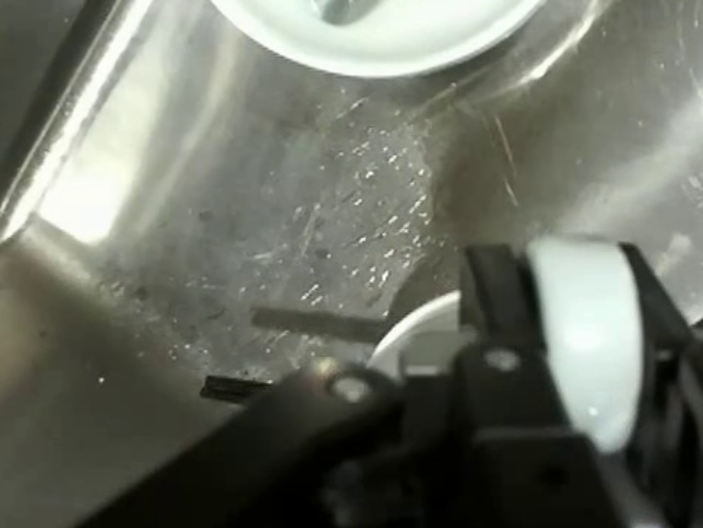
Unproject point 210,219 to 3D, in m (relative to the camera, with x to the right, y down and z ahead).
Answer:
(-0.064, -0.020, 0.482)

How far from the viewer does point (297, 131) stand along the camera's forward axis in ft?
1.54

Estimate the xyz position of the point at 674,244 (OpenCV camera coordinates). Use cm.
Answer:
(13.0, -0.8, 42.5)

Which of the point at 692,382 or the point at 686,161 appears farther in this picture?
the point at 686,161

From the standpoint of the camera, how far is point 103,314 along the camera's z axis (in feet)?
1.61

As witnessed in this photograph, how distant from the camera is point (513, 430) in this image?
10.7 cm

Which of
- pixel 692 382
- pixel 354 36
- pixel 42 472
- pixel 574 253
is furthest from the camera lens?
pixel 42 472

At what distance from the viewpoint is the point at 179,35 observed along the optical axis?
18.95 inches

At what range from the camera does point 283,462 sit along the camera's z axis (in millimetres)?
110

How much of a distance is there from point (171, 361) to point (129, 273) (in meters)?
0.05

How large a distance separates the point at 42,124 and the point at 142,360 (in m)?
0.12

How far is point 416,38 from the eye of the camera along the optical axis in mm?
412

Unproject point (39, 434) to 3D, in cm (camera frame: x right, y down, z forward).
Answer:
(-14.1, 7.7, 48.8)

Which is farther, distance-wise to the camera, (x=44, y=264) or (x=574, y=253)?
(x=44, y=264)

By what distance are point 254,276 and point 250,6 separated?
0.12 metres

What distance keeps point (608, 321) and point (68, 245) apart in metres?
0.39

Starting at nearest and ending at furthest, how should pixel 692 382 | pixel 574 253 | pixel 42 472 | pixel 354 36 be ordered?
pixel 692 382 < pixel 574 253 < pixel 354 36 < pixel 42 472

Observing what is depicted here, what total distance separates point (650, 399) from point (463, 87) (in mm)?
320

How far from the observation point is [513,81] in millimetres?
441

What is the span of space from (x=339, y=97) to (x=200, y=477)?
368mm

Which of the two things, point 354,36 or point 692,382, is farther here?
point 354,36

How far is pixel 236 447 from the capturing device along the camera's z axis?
112 mm

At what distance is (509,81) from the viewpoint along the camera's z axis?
0.44m
